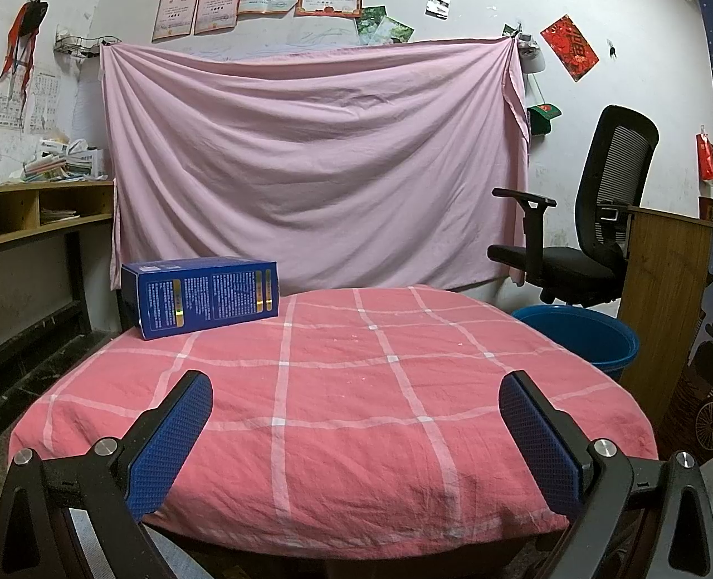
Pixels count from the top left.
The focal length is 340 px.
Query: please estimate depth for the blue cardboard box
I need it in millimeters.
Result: 358 mm.
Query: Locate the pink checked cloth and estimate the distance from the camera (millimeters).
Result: (x=345, y=390), 269 mm
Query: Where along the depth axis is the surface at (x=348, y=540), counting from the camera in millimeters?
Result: 170 mm.
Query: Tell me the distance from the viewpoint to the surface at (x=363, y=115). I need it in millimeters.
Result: 1155 mm.
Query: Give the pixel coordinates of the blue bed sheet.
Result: I can't tell, because I don't see any blue bed sheet.
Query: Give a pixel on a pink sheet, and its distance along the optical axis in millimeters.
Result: (x=312, y=167), 1178 mm
